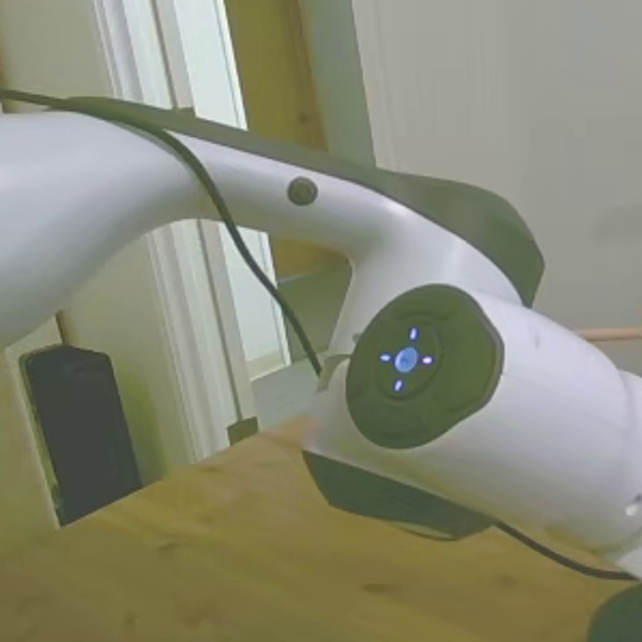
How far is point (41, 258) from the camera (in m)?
0.34
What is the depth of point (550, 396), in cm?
31.9
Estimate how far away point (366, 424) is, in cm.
32.3
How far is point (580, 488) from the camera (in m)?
0.34
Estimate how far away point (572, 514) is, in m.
0.36
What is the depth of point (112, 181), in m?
0.36
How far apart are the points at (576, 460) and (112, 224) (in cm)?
22.3
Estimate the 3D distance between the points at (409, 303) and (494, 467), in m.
0.07
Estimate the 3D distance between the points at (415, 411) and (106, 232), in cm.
16.4
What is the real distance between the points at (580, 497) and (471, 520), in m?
0.06
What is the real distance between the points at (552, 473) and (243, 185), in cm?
19.7
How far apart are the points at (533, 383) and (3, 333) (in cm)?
22.2
